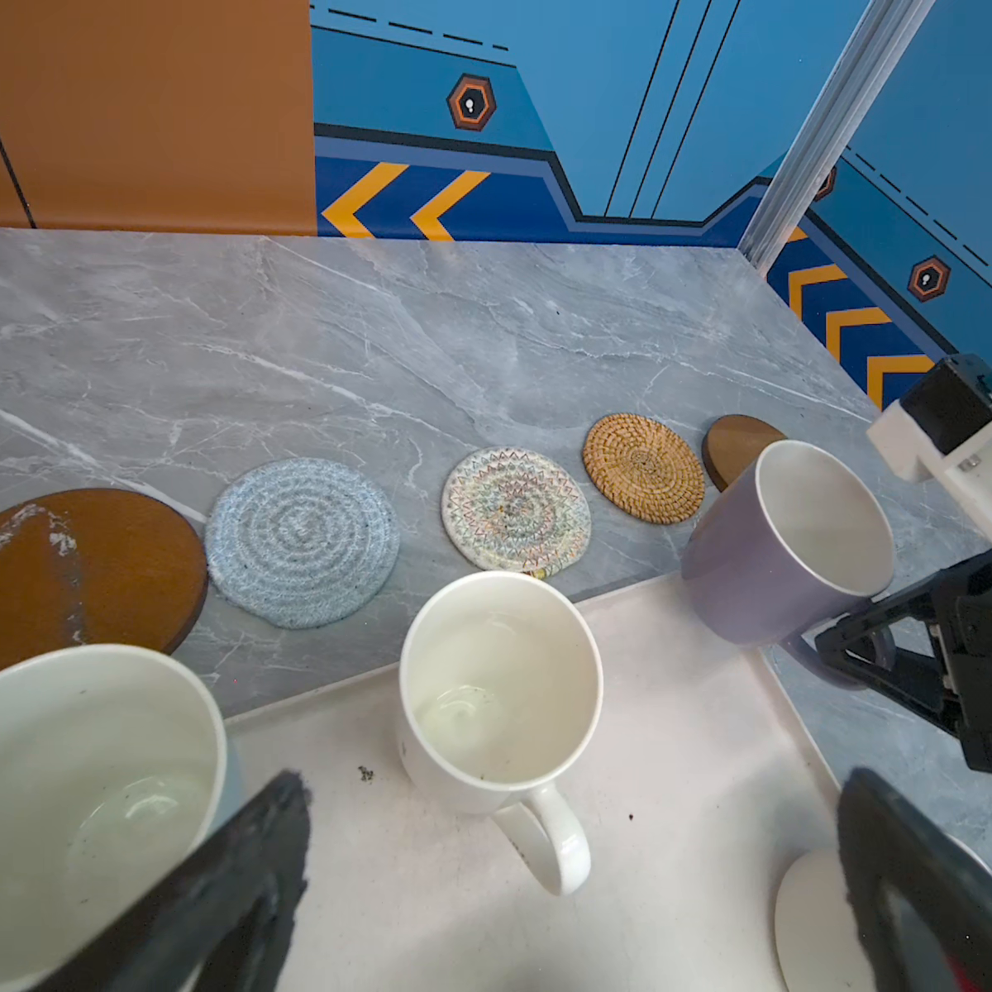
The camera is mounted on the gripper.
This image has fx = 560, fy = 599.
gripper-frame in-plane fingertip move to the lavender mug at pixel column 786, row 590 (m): 0.107 right and 0.079 down
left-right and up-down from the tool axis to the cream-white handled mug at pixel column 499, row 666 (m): 0.037 left and 0.117 down
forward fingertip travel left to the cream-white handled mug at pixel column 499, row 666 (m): 0.156
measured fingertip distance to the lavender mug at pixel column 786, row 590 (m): 0.210
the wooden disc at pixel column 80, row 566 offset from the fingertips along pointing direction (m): 0.174
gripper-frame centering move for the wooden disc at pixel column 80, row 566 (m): 0.246 left and 0.071 down
